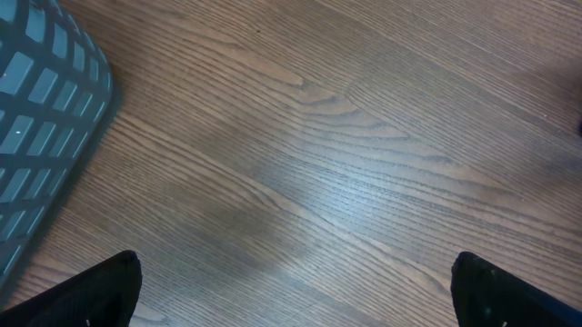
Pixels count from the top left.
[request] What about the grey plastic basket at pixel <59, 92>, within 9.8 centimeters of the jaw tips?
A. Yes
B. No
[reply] B. No
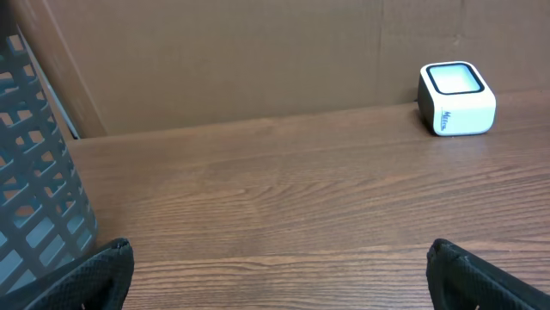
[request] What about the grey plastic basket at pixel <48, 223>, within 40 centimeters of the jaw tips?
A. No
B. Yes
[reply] B. Yes
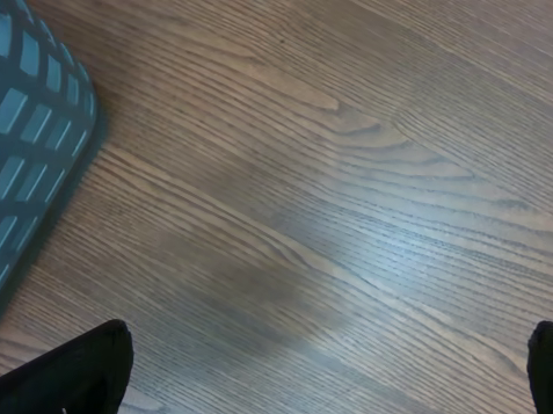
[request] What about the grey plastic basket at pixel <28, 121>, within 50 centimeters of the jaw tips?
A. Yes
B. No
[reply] A. Yes
